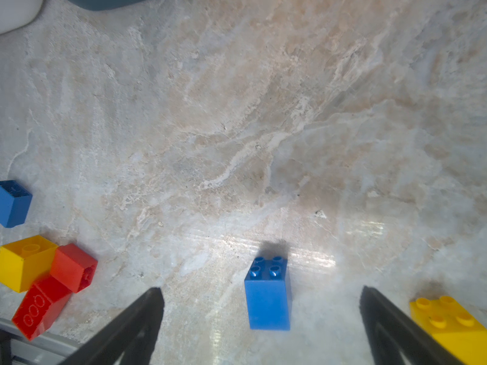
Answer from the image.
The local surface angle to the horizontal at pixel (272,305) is 2 deg.
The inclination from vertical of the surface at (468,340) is 87 deg.
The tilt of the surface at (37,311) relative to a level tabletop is 3 deg.
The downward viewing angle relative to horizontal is 72 deg.
